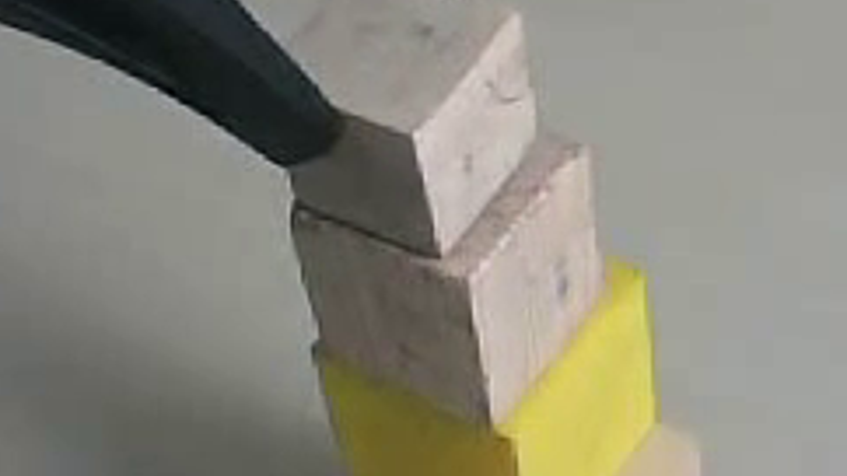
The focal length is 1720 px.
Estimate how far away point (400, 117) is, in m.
0.34
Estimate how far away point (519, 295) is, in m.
0.38
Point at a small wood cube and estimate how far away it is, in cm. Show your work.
Location: (421, 61)
Opposite edges: (308, 69), (523, 153)
Span in pixels = sqrt((523 - 308)^2 + (153 - 69)^2) = 231 px
True span: about 5.1 cm
Distance = focal length * true span / span in pixels = 1720 * 5.1 / 231 = 38.0 cm
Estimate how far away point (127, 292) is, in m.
0.65
